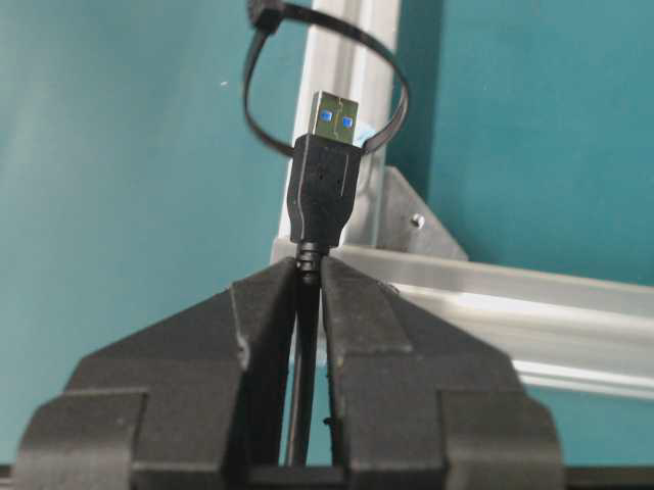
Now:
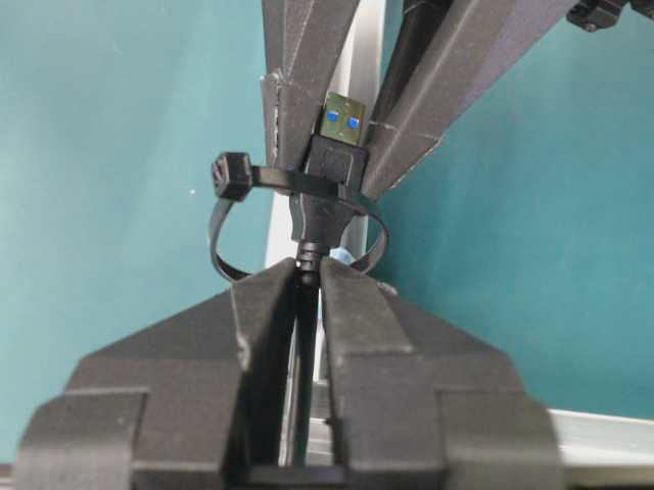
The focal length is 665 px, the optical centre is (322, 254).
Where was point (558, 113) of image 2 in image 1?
[579, 36]
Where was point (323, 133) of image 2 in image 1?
moved
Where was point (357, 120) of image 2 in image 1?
moved
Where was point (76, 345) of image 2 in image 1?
[120, 229]
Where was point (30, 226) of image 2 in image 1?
[80, 123]
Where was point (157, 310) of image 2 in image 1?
[195, 201]
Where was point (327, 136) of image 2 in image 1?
moved
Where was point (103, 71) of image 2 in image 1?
out of view
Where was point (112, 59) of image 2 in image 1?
out of view
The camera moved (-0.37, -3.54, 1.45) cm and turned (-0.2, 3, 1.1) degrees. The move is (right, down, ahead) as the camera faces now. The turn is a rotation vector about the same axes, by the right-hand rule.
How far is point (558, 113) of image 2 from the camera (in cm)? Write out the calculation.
Match in image 1: (579, 36)
Lens distortion: small
Without the rotation = (579, 36) rotated by (0.2, -3, -1.1) degrees = (536, 33)
Parallax in y = 33 − 113 = -80 px
Pixels from centre = 33 − 254 = -221 px
Depth = (focal length × move down − pixels from centre × move ahead) / parallax = (665 × (-3.54) − (-221) × 1.45) / (-80) = (-2354.1 − (-320.45)) / (-80) = -2033.65 / (-80) = 25.4 cm
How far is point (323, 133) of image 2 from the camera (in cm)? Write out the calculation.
Match in image 1: it moved, so can't triangulate
Depth by eye ≈ 16.0 cm
